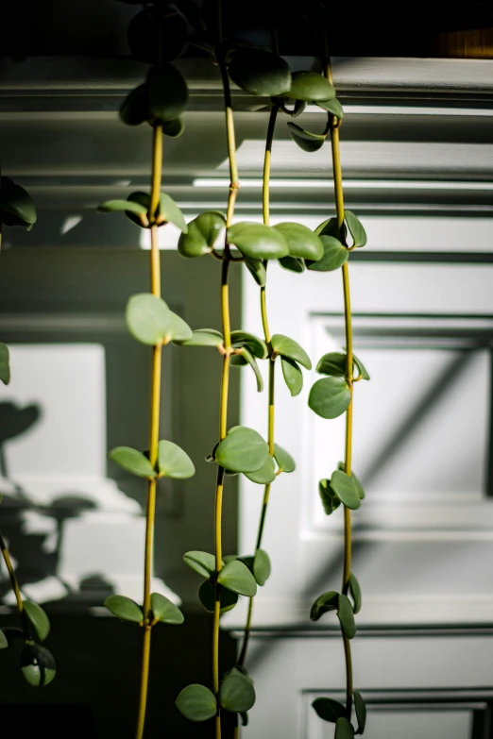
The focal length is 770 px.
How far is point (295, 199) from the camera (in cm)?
45.2
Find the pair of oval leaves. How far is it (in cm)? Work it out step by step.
Position in the image: (144, 212)
Edge pixels: (101, 203), (182, 216)
Size in the image = sqrt((182 - 101)^2 + (216 - 203)^2) = 82 px
Physical size: about 3.8 cm
Distance = focal length * physical size / size in the image = 770 * 3.8 / 82 = 35.7 cm
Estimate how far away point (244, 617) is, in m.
0.484
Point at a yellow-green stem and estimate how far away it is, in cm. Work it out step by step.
Position in the image: (349, 384)
Edge pixels: (326, 40), (349, 714)
Size in the image = sqrt((349 - 326)^2 + (714 - 40)^2) = 674 px
Physical size: about 33.3 cm
Distance = focal length * physical size / size in the image = 770 * 33.3 / 674 = 38.0 cm
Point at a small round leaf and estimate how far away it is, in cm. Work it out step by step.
Position in the image: (260, 73)
Edge pixels: (231, 62), (290, 83)
Size in the image = sqrt((290 - 231)^2 + (83 - 62)^2) = 63 px
Physical size: about 2.9 cm
Distance = focal length * physical size / size in the image = 770 * 2.9 / 63 = 35.4 cm
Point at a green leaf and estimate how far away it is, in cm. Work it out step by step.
Position in the image: (258, 241)
Edge pixels: (228, 230), (288, 251)
Size in the image = sqrt((288 - 228)^2 + (251 - 230)^2) = 64 px
Physical size: about 2.9 cm
Distance = focal length * physical size / size in the image = 770 * 2.9 / 64 = 34.9 cm
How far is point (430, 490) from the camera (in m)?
0.504
